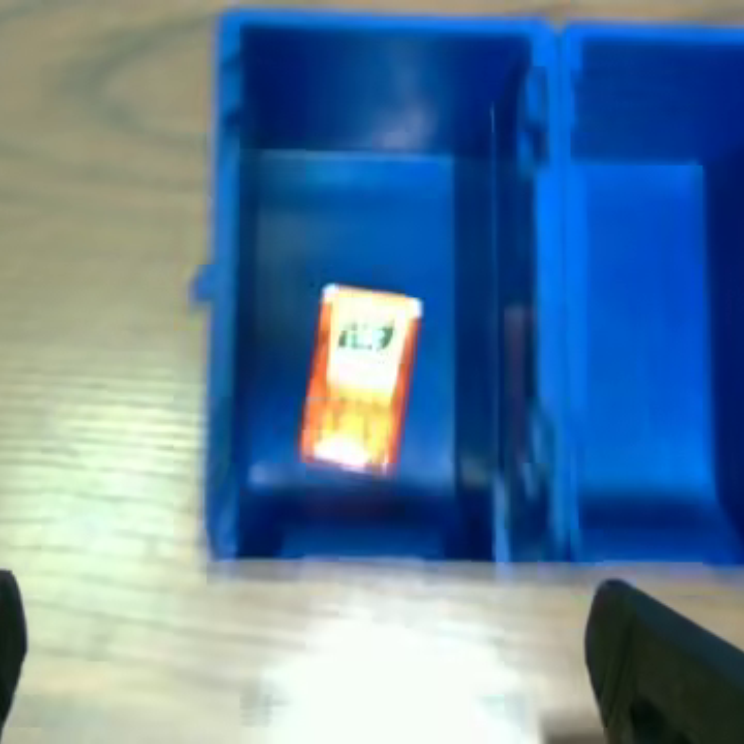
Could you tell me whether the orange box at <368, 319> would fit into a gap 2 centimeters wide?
no
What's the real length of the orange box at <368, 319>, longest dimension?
About 5.7 centimeters, I think.
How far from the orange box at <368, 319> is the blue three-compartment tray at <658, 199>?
That's roughly 14.4 centimeters.
